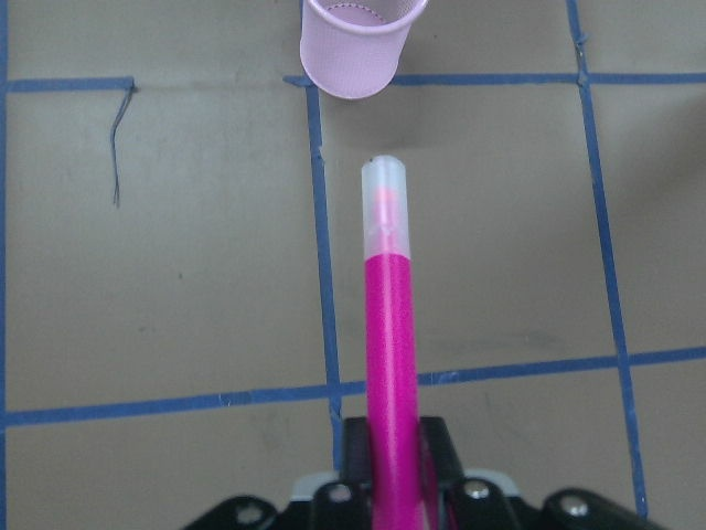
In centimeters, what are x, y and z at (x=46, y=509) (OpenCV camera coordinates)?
(-21.7, 17.2, 35.9)

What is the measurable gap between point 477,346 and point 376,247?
10.33 inches

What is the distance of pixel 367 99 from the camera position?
0.424 metres

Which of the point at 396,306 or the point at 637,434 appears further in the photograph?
the point at 637,434

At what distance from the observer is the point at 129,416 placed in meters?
0.373

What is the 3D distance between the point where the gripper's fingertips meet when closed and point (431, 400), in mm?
250

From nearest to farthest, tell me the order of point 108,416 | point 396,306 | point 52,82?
point 396,306, point 108,416, point 52,82

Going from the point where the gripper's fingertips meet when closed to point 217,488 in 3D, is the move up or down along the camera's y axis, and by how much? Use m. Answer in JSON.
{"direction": "down", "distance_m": 0.105}

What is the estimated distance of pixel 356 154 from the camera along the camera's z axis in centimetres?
41.7

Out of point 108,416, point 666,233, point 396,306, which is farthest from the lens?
point 666,233

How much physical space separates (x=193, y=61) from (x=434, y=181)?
0.710 feet

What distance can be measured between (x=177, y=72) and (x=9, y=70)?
126 mm

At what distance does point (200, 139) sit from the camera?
1.324 ft

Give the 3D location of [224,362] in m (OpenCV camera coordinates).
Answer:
(-0.098, 0.073, 0.385)

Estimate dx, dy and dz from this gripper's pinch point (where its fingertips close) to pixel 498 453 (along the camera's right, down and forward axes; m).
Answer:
(0.100, 0.090, 0.241)

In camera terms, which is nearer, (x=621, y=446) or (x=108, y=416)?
(x=108, y=416)

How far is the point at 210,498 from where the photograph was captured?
0.372m

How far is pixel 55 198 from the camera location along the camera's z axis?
0.385 metres

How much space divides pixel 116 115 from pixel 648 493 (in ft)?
1.700

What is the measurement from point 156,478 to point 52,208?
214 millimetres

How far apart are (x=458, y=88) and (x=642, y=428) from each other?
1.048 ft

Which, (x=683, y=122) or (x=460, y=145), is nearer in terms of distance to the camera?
(x=460, y=145)

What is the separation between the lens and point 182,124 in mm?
404

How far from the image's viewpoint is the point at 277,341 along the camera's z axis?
0.392 meters

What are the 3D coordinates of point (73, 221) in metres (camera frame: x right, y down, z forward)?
(-0.212, -0.033, 0.385)

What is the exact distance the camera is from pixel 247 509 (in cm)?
10.5

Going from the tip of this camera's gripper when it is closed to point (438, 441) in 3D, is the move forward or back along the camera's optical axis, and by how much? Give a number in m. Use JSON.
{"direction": "back", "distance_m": 0.020}
